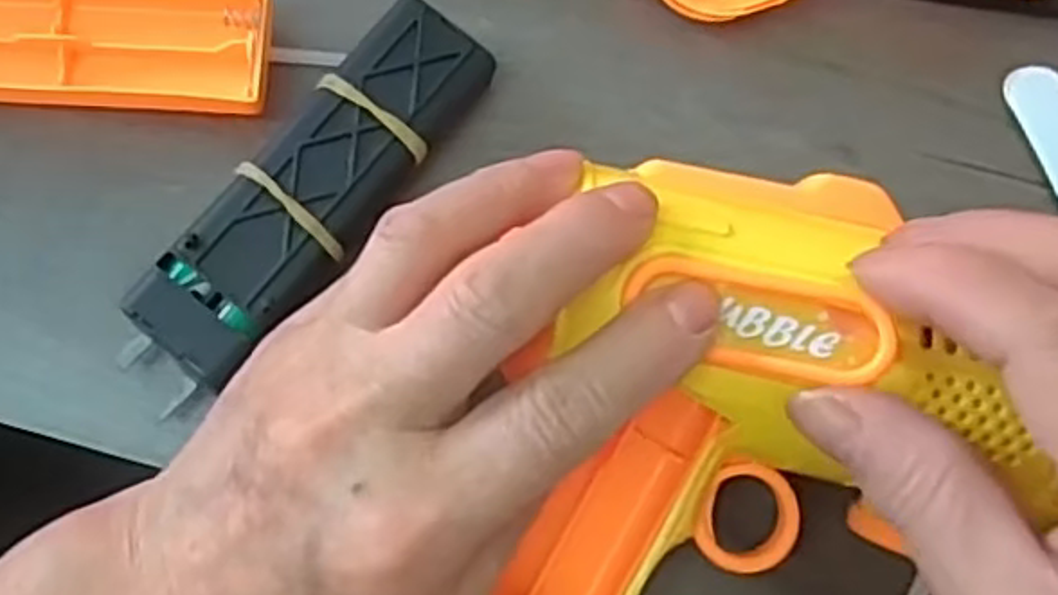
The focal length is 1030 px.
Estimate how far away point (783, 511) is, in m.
0.229
